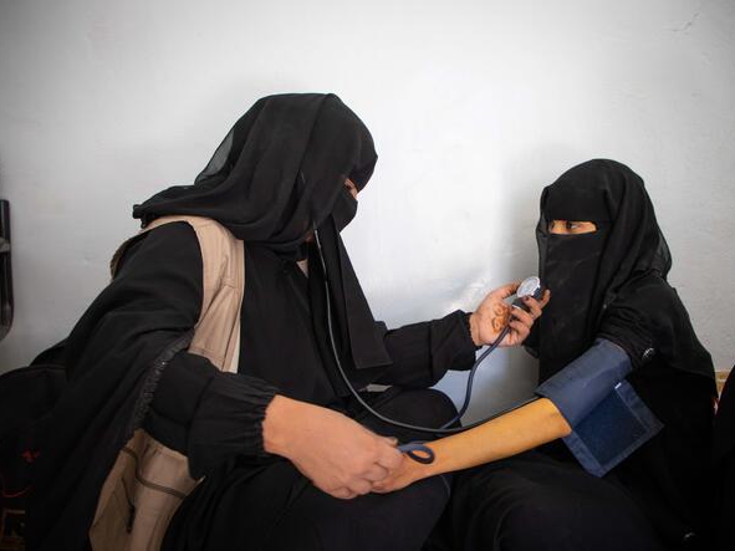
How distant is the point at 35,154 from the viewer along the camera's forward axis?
1.41 m

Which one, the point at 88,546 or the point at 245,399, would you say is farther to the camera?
the point at 88,546

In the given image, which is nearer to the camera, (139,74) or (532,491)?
(532,491)

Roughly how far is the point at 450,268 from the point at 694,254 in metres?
0.83

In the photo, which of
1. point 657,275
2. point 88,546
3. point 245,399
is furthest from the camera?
point 657,275

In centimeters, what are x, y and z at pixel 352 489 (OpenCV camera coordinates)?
(-2, 31, 66)

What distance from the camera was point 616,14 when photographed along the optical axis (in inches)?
55.8

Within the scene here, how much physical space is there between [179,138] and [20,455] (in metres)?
0.94

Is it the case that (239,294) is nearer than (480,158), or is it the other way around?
(239,294)

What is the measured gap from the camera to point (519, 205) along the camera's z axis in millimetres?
1496

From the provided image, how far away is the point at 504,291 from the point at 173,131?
111 cm

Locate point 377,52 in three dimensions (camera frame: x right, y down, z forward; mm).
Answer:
(31, -694, 1411)

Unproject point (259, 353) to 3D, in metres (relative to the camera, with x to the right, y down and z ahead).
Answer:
(-0.23, 0.16, 0.95)

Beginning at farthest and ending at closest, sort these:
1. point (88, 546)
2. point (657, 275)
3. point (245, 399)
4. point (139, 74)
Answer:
point (139, 74)
point (657, 275)
point (88, 546)
point (245, 399)

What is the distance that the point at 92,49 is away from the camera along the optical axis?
1.37 meters

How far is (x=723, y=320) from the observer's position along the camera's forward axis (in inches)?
60.9

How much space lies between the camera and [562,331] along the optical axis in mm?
1124

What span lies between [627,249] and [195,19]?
1.37m

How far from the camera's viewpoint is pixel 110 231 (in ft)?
4.77

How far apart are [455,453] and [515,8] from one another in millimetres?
1321

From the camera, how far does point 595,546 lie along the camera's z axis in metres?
0.79

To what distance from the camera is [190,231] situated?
0.85m

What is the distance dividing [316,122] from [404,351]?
25.0 inches
